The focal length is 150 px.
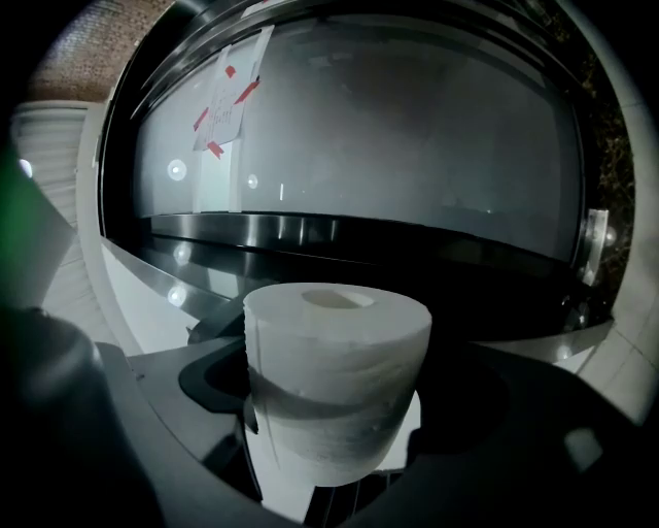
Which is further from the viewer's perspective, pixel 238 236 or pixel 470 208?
pixel 238 236

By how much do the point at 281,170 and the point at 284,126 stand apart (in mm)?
116

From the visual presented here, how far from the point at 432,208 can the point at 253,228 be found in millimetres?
431

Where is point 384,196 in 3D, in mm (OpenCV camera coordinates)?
(117, -135, 310)

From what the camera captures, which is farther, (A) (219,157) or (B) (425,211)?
(A) (219,157)

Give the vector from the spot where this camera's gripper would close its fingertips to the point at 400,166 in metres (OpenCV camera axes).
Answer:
(0.155, -0.250, 0.178)

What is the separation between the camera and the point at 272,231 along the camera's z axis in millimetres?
363

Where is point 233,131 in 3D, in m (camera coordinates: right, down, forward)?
(-0.279, -0.368, 0.326)

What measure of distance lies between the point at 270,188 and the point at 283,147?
0.104 m

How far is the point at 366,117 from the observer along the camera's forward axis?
265 millimetres

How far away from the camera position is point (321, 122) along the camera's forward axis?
0.940 feet

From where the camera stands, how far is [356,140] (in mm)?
286

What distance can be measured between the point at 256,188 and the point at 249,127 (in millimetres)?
181

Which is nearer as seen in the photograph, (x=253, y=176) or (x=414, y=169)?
(x=414, y=169)

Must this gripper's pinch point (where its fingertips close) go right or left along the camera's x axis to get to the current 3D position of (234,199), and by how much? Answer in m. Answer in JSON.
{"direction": "left", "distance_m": 0.264}

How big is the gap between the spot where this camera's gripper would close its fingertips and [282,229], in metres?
0.298

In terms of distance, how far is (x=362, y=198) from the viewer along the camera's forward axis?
321mm

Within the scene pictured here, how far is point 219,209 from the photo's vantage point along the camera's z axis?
40.1 cm

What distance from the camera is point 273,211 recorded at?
37.0 centimetres

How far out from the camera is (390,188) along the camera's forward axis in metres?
0.302

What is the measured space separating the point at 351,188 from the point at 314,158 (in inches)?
4.36

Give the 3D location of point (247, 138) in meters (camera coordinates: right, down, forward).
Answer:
(-0.223, -0.326, 0.326)

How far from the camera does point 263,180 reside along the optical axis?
0.352m

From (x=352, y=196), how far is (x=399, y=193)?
0.330 feet
